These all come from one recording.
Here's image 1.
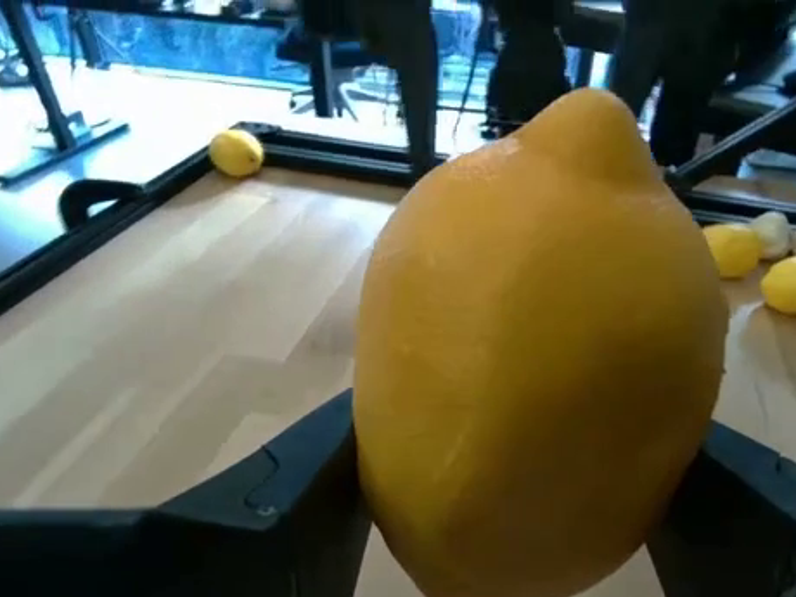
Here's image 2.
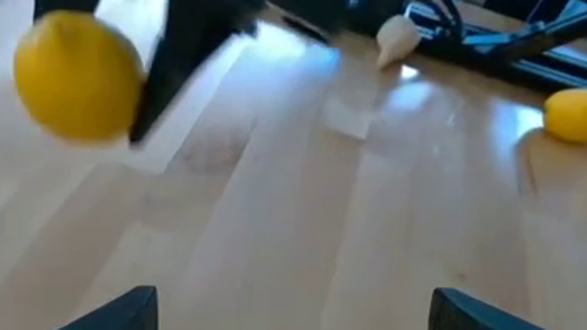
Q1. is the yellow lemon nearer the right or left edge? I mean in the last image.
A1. left

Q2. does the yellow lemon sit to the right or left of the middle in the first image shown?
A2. left

